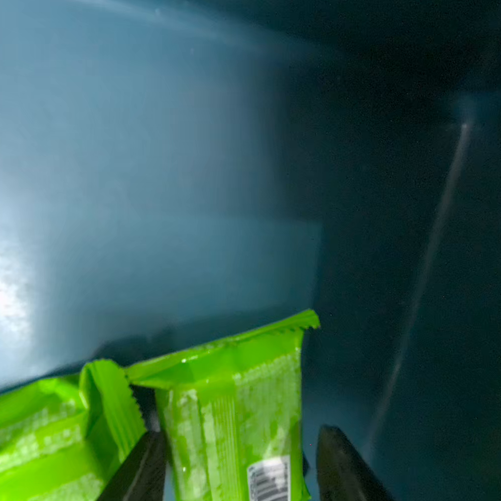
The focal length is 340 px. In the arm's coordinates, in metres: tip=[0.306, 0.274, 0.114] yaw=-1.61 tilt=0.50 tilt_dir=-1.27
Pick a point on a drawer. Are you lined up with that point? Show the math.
Drawer: pixel (125, 171)
Spot straight below the gripper: (235, 443)
Gap right in the picture: about -0.022 m
Gap up in the picture: about 0.071 m
Picture right, in the arm's axes = (cos(yaw), sin(yaw)) = (cos(-1.61), sin(-1.61)) = (-0.039, -0.999)
Picture up, in the arm's axes = (-sin(yaw), cos(yaw)) = (0.999, -0.039)
Move = gap right * picture right + gap up * picture up = -0.022 * (-0.039, -0.999) + 0.071 * (0.999, -0.039) = (0.072, 0.019) m
New position = tip + move = (0.306, 0.274) + (0.072, 0.019) = (0.378, 0.293) m
Length of the move = sqrt(0.072^2 + 0.019^2) = 0.074 m
Lined up (within 0.02 m)? 0.074 >= 0.02, so no
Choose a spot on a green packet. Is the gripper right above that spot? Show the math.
Green packet: pixel (225, 461)
Spot straight below the gripper: (235, 443)
Gap right in the picture: about -0.004 m
Gap up in the picture: about -0.005 m
Picture right, in the arm's axes = (cos(yaw), sin(yaw)) = (cos(-1.61), sin(-1.61)) = (-0.039, -0.999)
Picture up, in the arm's axes = (-sin(yaw), cos(yaw)) = (0.999, -0.039)
Move = gap right * picture right + gap up * picture up = -0.004 * (-0.039, -0.999) + (-0.005) * (0.999, -0.039) = (-0.005, 0.004) m
New position = tip + move = (0.306, 0.274) + (-0.005, 0.004) = (0.301, 0.278) m
Length of the move = sqrt((-0.005)^2 + 0.004^2) = 0.006 m
Lined up (within 0.02 m)? 0.006 < 0.02, so yes
